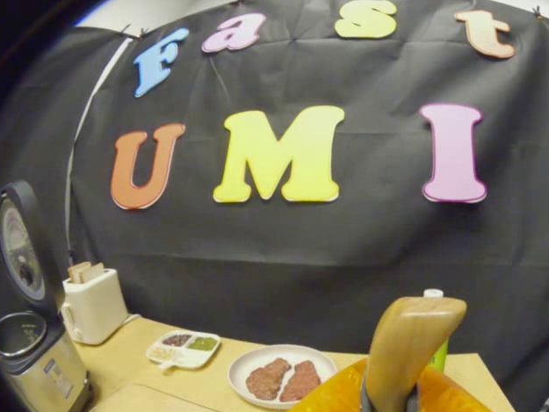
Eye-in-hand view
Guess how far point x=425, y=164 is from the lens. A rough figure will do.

615 millimeters

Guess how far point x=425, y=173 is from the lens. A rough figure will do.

613 millimeters

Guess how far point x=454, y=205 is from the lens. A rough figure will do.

578 millimeters

